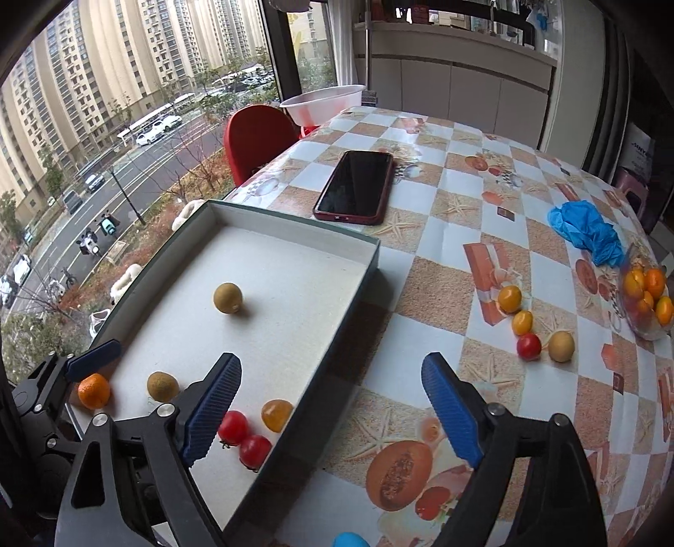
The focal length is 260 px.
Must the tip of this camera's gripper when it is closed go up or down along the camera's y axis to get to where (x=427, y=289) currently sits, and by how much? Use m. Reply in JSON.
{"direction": "up", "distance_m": 0.035}

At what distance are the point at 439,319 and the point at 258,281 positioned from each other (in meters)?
0.16

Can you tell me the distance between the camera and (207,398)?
0.08 meters

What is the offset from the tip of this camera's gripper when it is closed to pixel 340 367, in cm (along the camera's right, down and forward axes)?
(0.6, 2.2, 5.5)

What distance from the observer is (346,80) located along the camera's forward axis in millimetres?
1204

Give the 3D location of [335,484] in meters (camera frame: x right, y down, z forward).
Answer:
(0.003, 0.130, 0.135)

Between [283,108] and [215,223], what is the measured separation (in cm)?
92.6

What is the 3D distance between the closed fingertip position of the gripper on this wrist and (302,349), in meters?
0.07

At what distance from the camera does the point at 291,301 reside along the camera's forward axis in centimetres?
21.9

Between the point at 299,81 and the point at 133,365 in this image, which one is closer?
the point at 133,365

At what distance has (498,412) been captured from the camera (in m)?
0.07

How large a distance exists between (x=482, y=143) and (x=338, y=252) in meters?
0.41

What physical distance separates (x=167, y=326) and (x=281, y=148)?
2.991 feet

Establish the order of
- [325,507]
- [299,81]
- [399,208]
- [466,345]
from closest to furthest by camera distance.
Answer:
[325,507], [466,345], [399,208], [299,81]

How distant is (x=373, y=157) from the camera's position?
0.34 meters

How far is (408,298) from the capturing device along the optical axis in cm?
21.2

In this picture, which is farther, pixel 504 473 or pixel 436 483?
pixel 436 483

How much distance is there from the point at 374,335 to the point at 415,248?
102 mm

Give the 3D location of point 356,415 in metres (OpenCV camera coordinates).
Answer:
(0.017, 0.088, 0.162)

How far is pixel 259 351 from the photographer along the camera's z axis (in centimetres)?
19.4

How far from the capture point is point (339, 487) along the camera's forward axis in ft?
0.44

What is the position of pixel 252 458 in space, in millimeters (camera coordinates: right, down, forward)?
(-49, 107, 131)

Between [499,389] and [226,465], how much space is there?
0.21 meters

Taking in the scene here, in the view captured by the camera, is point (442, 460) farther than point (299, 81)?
No

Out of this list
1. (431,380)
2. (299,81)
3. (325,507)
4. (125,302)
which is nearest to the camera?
(431,380)

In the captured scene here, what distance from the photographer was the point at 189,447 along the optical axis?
6.1 centimetres

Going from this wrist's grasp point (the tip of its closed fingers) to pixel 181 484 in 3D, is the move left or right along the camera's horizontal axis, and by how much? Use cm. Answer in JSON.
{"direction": "left", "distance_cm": 3.8}
